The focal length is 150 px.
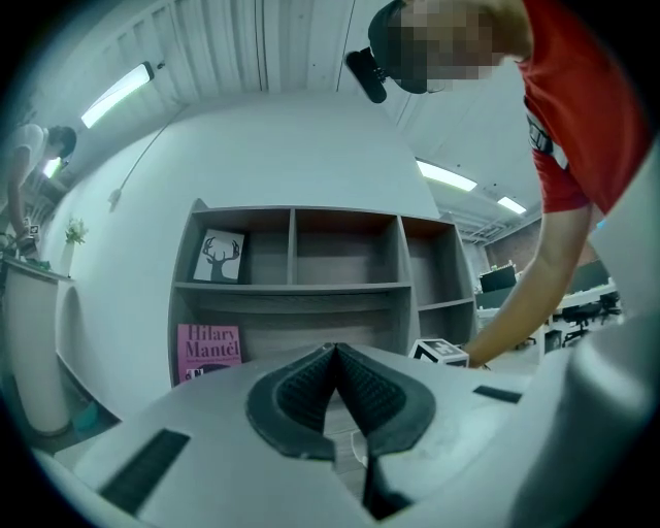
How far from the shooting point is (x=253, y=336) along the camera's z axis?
408 millimetres

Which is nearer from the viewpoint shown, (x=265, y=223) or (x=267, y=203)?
(x=265, y=223)

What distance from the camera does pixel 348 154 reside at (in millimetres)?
713

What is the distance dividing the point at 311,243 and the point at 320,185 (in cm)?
29.1

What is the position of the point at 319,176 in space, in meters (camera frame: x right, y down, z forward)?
(-0.052, -0.391, 0.637)

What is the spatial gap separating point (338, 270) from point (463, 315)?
18.44 inches

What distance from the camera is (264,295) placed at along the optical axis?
1.377 ft

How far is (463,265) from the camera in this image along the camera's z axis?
446 mm

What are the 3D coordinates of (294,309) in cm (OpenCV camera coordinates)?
(-10.6, 13.3, 43.8)

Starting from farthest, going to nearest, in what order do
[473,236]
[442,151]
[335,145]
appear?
[473,236] > [442,151] > [335,145]

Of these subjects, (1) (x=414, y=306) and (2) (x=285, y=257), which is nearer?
(1) (x=414, y=306)

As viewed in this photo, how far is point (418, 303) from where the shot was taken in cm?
50.6

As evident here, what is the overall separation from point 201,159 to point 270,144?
0.405 m

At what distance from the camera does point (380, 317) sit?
0.467 meters

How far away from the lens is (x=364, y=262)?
1.708ft

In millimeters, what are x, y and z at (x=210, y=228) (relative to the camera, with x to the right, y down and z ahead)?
(-391, -118, 427)

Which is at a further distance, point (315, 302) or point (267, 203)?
point (267, 203)

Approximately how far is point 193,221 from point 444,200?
11.257 feet

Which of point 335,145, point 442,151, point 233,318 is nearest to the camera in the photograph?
point 233,318

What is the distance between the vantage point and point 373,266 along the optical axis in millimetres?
520

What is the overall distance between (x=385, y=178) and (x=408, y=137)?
5.361ft

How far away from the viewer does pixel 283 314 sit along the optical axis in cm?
43.7

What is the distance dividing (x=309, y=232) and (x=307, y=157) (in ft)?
1.468
